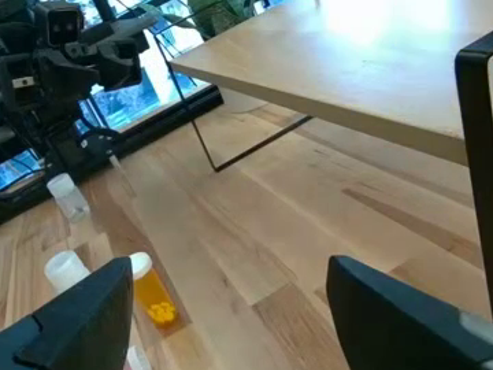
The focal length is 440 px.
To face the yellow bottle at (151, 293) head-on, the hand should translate 4 cm to the left and 13 cm down.
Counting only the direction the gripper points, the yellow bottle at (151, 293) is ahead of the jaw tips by 20 cm.
